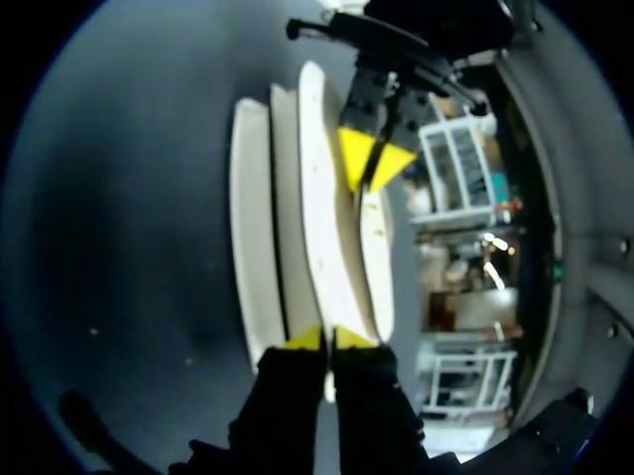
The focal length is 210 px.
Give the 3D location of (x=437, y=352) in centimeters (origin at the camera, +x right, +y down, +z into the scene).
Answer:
(180.8, 174.5, 277.7)

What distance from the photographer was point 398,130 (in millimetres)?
116

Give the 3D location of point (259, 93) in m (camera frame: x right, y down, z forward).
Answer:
(-0.058, -0.132, 0.141)

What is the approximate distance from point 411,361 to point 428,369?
11.725ft

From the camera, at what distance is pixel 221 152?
0.11 metres

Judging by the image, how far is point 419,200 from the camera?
7.706 feet

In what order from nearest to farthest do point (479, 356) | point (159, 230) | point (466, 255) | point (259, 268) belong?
point (159, 230) < point (259, 268) < point (479, 356) < point (466, 255)

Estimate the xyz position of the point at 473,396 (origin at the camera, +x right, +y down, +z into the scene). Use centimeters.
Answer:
(269.0, 276.4, 240.1)

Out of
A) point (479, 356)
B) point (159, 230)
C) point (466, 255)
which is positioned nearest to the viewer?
point (159, 230)

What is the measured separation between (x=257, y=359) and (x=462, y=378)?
160.48 inches

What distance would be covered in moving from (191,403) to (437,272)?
4.29 m

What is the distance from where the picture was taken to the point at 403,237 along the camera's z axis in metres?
0.44

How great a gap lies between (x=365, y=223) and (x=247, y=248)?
0.08 meters

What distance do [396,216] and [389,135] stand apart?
1.002 feet

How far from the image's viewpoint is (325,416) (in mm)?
162

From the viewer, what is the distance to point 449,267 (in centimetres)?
357.1

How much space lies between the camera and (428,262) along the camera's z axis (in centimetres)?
373.1

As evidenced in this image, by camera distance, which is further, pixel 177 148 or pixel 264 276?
pixel 264 276

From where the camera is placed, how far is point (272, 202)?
0.15m

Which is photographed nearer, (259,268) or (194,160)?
(194,160)

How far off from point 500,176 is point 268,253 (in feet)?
9.23

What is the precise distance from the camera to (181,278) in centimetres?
8.9

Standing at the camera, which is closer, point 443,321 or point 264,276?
point 264,276
